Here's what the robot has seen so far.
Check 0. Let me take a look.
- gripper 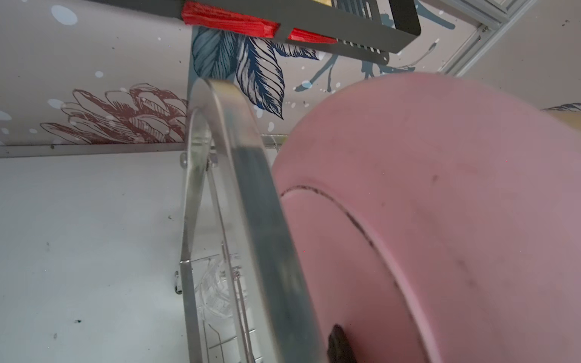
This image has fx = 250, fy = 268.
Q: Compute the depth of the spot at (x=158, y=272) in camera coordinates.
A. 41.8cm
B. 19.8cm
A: A
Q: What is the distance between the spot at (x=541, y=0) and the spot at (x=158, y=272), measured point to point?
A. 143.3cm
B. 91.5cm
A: B
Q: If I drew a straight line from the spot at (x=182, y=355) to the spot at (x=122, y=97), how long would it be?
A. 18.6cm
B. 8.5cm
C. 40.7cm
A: C
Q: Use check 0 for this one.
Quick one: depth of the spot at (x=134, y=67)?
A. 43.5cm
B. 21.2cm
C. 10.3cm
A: A
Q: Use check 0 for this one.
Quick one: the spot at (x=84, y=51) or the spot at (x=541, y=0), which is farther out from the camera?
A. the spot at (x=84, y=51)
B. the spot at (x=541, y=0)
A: B
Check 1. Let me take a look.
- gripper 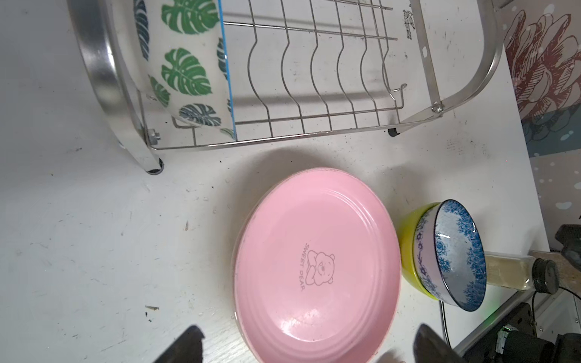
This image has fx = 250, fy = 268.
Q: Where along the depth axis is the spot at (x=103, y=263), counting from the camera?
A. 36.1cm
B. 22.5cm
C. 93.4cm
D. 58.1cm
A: B
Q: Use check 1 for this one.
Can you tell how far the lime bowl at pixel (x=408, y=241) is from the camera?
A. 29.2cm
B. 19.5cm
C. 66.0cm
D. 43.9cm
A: A
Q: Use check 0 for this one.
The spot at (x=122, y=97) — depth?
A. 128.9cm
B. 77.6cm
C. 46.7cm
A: C
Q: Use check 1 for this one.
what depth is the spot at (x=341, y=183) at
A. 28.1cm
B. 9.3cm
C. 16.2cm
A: A
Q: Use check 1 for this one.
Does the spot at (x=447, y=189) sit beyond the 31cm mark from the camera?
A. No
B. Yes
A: B
